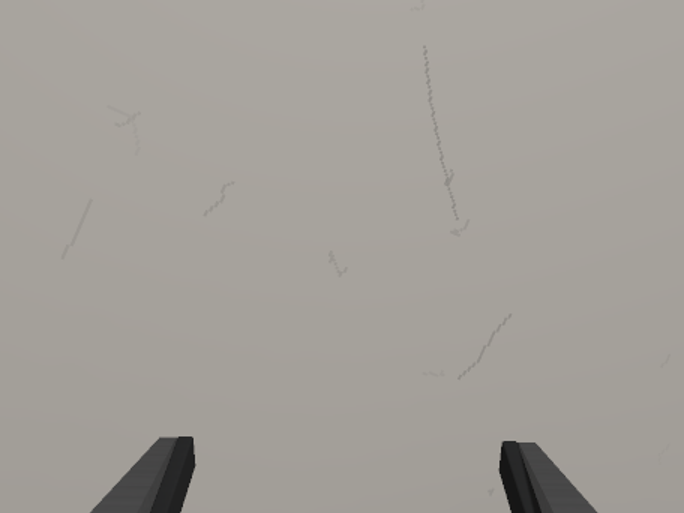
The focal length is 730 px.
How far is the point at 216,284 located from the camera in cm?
12.7

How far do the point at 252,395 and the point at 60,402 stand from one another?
0.033 metres

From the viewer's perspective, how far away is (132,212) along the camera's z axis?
123mm

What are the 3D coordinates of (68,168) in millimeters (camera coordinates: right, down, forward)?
(-45, -14, 120)

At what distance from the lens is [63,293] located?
0.402ft

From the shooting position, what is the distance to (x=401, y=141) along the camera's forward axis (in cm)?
13.1

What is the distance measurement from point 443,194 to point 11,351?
79mm

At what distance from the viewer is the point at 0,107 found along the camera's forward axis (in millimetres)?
117

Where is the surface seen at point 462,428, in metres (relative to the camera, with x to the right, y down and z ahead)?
(0.023, 0.033, 0.140)

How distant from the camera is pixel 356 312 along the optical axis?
5.24 inches

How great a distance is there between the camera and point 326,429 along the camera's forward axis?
135 millimetres

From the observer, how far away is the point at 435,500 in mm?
141

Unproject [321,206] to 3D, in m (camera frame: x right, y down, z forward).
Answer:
(-0.004, -0.009, 0.130)

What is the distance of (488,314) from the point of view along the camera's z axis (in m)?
0.138
